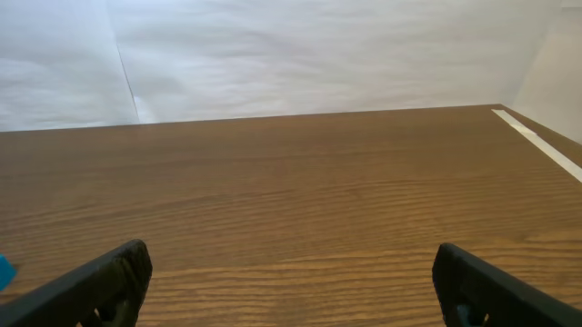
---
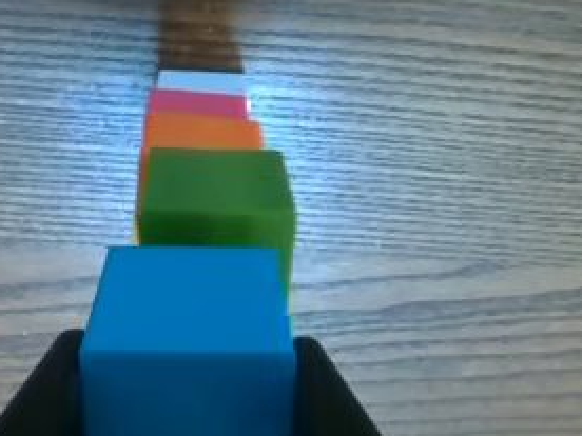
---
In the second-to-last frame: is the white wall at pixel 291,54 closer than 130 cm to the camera yes
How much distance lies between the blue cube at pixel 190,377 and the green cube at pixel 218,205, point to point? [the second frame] Roughly 3.7 cm.
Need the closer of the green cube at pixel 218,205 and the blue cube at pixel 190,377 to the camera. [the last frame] Looks like the blue cube.
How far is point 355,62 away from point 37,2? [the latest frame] Estimated: 9.5 cm.
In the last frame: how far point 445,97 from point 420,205 Around 3.6 cm.
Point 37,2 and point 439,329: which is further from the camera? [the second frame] I think point 439,329.
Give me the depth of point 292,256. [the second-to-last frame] That's 31.6 cm.
